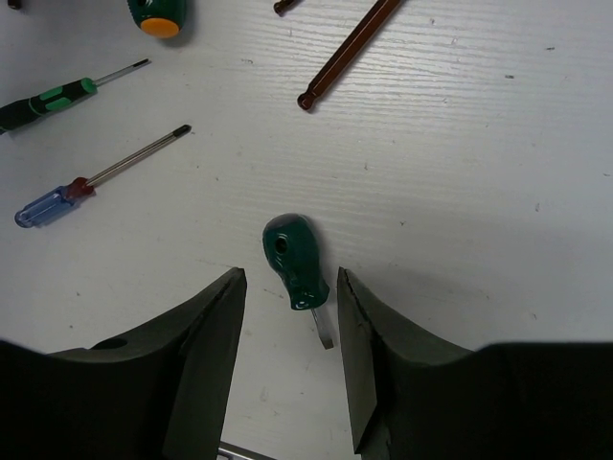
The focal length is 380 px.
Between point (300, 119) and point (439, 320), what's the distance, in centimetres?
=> Approx. 15.6 cm.
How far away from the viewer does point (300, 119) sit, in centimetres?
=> Approx. 23.5 cm.
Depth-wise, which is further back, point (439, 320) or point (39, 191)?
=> Point (39, 191).
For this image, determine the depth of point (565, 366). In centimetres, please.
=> Approx. 3.3 cm.
